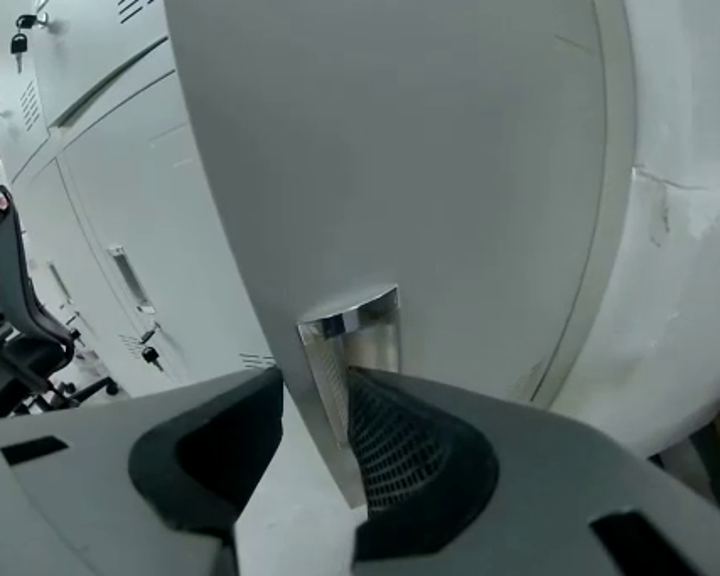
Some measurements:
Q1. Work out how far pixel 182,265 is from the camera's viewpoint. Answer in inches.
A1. Around 9.3 in.

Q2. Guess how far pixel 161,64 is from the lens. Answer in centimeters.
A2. 11.8 cm.

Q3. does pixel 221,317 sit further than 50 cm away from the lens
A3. No.

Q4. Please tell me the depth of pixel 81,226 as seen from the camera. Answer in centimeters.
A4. About 21.9 cm.

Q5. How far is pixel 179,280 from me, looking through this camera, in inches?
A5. I'd estimate 9.8 in.

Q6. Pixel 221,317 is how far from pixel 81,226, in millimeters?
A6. I'd say 251 mm.

